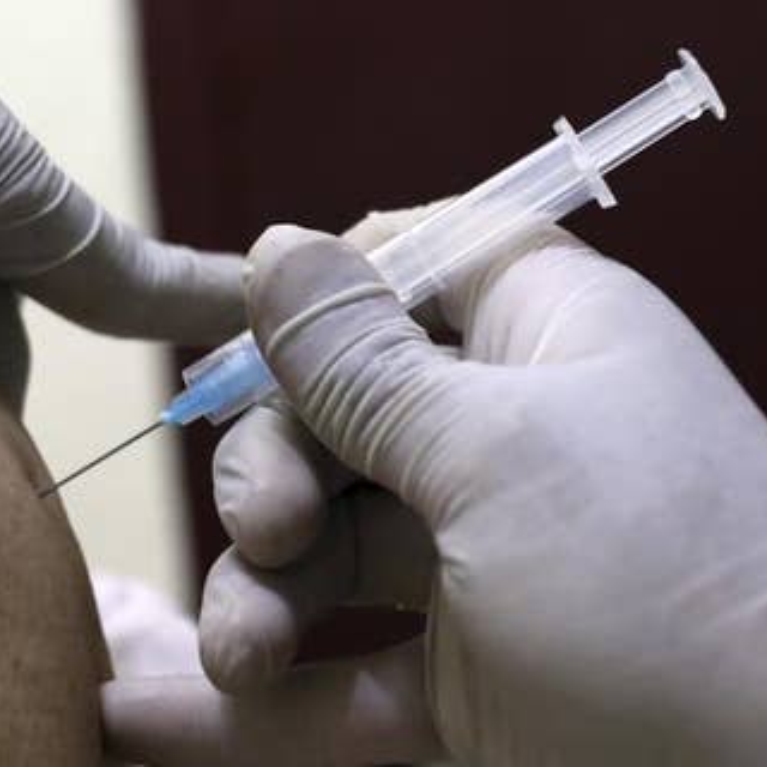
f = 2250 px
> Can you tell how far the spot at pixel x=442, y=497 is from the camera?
29.1 cm
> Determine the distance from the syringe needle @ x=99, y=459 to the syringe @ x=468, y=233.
6.5 cm
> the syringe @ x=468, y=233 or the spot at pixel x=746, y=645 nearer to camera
the spot at pixel x=746, y=645
